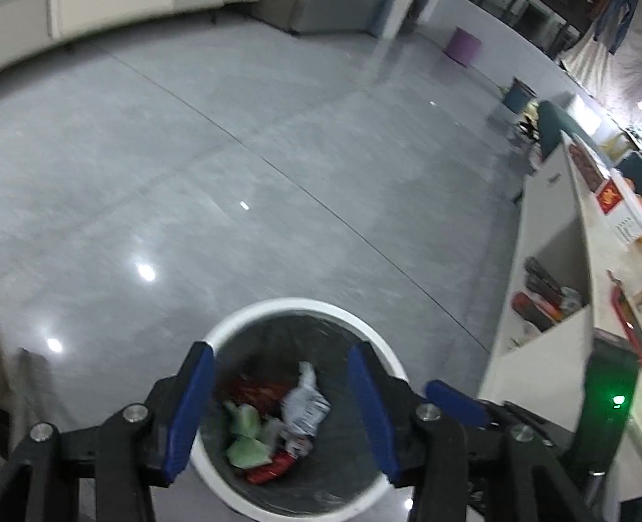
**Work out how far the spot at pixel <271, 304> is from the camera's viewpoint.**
about 351 mm

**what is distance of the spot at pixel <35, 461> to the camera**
about 49 mm

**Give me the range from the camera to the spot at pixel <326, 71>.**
about 1374 mm

